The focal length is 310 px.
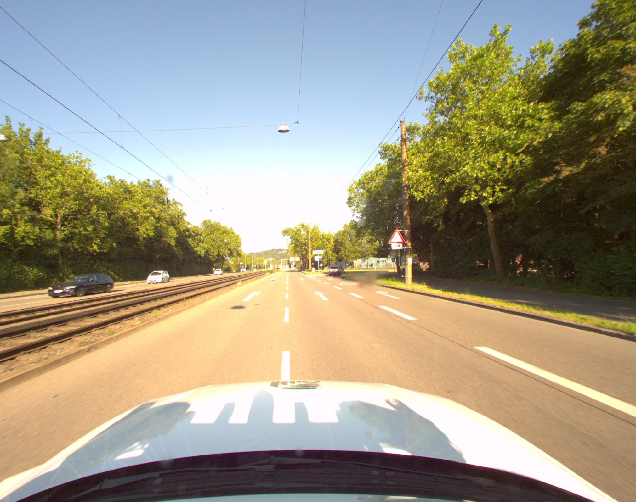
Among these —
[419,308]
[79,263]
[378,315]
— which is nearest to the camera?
[378,315]

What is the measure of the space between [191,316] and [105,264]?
39659 mm

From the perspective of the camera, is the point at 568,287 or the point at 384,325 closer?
the point at 384,325

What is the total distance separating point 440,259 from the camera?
28.6 m

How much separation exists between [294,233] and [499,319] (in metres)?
70.6

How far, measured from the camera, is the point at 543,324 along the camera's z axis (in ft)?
26.1

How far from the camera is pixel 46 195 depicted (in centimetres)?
2865

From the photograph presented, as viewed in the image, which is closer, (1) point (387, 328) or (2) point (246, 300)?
(1) point (387, 328)

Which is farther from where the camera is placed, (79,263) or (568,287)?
(79,263)

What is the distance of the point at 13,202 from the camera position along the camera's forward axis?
28.0 meters

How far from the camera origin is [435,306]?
1151 centimetres

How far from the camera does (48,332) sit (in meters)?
6.82

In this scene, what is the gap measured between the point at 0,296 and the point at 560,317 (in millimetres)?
33613

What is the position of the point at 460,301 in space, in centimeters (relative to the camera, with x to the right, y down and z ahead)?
(565, 203, 1280)

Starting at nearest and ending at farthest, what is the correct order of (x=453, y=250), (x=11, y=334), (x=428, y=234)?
(x=11, y=334) → (x=453, y=250) → (x=428, y=234)

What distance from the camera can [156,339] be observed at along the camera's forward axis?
20.4ft

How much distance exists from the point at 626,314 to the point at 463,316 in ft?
12.8

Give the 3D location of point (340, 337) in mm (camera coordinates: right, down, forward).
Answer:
(446, 1853, 6568)

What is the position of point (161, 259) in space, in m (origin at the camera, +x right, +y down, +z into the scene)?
(-30.96, 1.55, 57.31)

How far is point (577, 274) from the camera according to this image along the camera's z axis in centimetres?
1408

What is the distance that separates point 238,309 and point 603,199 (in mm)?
13301

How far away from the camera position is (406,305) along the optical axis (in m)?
11.7

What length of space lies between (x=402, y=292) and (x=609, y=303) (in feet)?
27.8
